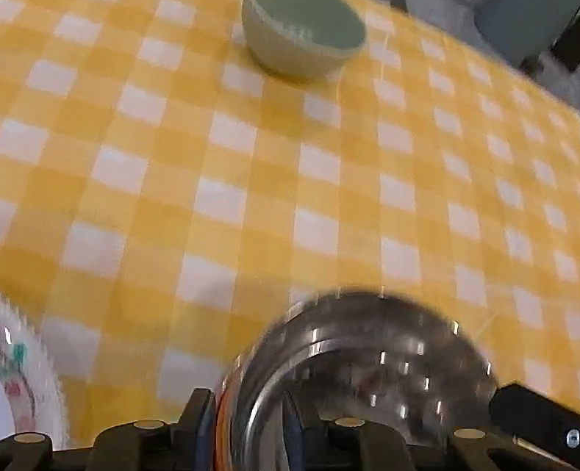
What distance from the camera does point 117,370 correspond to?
239mm

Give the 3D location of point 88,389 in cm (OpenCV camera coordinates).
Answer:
(-9.0, 6.9, 22.8)

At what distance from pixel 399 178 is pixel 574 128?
347 millimetres

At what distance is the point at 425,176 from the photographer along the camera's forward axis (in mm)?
413

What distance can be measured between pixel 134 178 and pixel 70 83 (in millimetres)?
80

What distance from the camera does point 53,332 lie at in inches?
9.20

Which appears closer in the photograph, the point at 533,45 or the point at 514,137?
the point at 514,137

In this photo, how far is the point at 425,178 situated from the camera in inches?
16.23

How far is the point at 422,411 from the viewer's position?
7.45 inches

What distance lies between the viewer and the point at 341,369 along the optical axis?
19.0 centimetres

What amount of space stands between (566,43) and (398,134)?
165.8cm

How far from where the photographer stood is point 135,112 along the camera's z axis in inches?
12.60

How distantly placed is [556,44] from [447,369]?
1.917m

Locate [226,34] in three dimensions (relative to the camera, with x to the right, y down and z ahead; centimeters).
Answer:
(-4.6, -15.2, 39.5)

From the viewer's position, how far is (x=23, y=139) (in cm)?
27.8

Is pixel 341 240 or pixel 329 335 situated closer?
pixel 329 335

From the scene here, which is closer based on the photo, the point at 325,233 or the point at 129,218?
the point at 129,218
